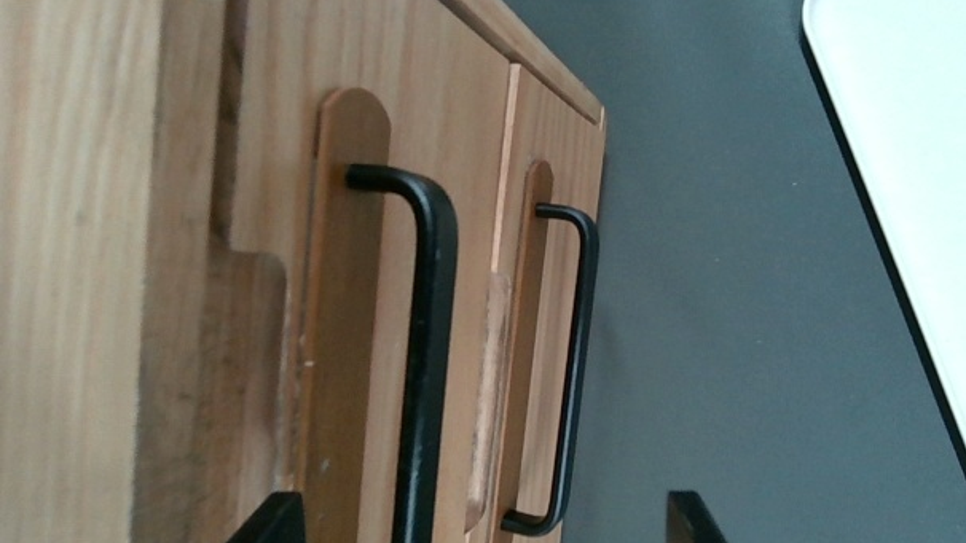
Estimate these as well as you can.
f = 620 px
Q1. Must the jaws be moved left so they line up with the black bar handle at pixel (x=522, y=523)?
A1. No.

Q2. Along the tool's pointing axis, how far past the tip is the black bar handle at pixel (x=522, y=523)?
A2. About 15.1 centimetres.

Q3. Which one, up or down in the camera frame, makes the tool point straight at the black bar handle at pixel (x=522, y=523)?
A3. Down.

